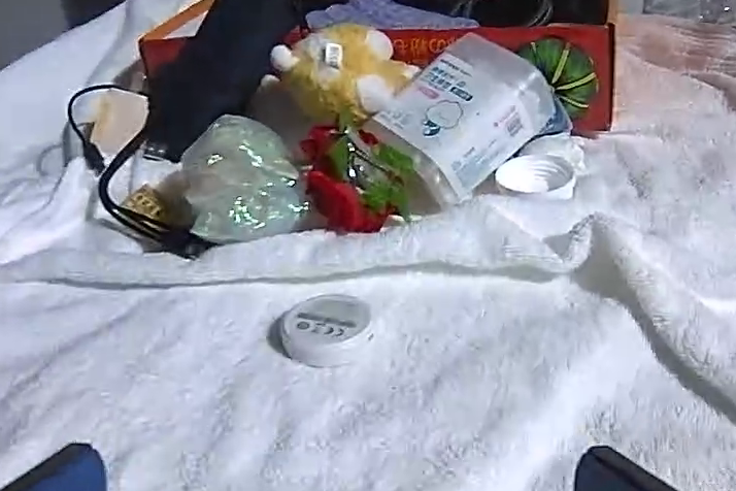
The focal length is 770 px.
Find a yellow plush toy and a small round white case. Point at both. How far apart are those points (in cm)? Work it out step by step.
Yellow plush toy: at (341, 65), depth ≈ 37.9 cm
Small round white case: at (328, 330), depth ≈ 31.0 cm
Gap across the image ≈ 12.8 cm
Depth gap = 37.9 - 31.0 = 6.9 cm
Total distance = √(gap across the image² + depth gap²) = √(12.8² + 6.9²) = 14.5 cm
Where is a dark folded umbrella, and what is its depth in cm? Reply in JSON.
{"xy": [218, 55], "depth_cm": 45.7}
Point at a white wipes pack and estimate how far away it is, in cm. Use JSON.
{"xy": [470, 117], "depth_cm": 36.6}
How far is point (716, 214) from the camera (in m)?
0.355
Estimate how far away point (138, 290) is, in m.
0.370
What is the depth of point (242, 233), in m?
0.359
